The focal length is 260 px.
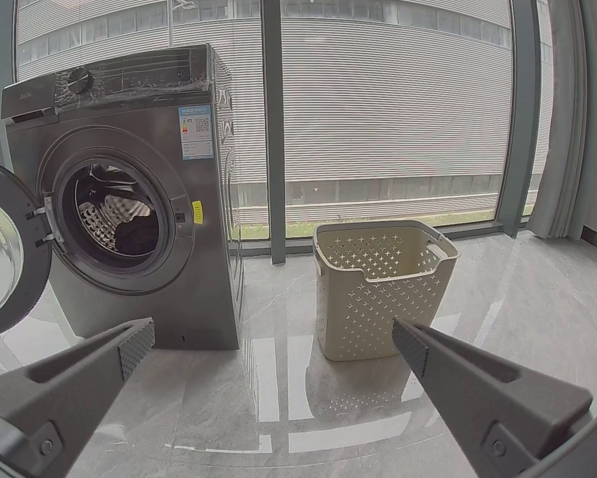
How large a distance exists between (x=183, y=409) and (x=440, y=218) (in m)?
1.522

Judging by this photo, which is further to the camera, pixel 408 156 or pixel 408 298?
pixel 408 156

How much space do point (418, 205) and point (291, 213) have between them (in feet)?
2.353

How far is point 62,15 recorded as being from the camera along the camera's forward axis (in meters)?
0.620

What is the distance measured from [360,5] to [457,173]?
3.348 ft

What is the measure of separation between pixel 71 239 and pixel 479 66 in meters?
1.919

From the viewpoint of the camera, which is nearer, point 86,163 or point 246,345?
point 86,163

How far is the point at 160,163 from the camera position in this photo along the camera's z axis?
18.84 inches

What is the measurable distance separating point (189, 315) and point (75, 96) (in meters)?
0.619

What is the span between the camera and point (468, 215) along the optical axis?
1.479 metres

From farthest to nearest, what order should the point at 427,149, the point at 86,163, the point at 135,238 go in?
1. the point at 427,149
2. the point at 135,238
3. the point at 86,163

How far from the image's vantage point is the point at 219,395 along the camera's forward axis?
0.637 m

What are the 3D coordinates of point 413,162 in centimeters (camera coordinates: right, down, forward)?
(60.5, -37.7, 124.5)

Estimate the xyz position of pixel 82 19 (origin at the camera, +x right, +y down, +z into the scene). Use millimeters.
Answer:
(-1012, -1006, 668)

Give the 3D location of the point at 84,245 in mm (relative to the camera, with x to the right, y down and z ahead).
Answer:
(-576, 40, 564)

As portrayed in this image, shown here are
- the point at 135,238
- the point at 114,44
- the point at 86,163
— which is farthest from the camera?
the point at 114,44

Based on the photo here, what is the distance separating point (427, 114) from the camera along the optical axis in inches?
44.72

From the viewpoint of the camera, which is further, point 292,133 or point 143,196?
point 292,133

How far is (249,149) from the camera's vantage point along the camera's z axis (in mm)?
1083

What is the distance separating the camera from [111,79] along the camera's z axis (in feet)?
1.219

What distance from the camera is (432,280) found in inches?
25.25

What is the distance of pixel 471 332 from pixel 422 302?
35.1 centimetres

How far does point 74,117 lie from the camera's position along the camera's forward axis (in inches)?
15.35
